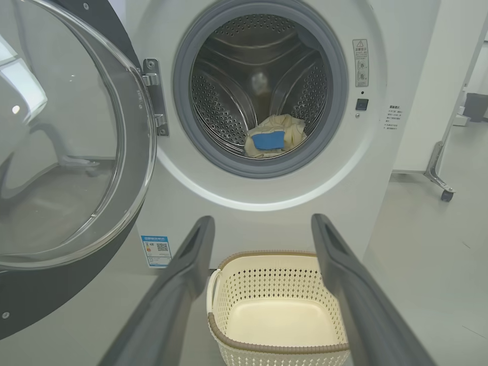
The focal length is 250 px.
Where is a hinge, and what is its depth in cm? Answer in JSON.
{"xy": [150, 75], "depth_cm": 42.8}
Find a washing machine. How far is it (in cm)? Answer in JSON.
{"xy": [101, 110], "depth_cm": 31.8}
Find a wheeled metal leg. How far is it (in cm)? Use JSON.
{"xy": [431, 171], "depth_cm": 121.3}
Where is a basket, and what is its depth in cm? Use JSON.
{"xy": [272, 308], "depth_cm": 58.8}
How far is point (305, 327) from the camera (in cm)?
55.0
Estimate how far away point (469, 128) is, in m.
2.570
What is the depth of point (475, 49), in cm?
92.9
